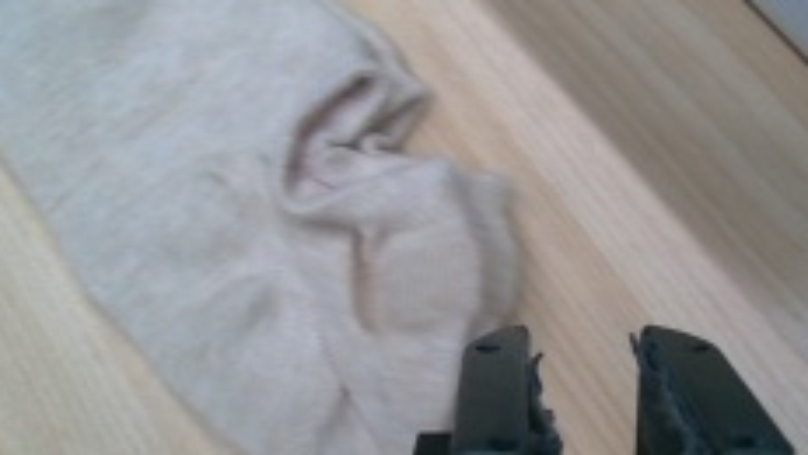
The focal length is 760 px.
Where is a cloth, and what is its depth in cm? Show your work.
Pixel: (292, 257)
Endpoints: (83, 281), (373, 33)
Apparent span = √((373 - 83)² + (281 - 33)²) = 382 px
True span ≈ 9.1 cm
Distance = focal length · true span / apparent span = 760 · 9.1 / 382 = 18.1 cm
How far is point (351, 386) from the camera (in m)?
0.169
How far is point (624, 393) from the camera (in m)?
0.162
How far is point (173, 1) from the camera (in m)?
0.191
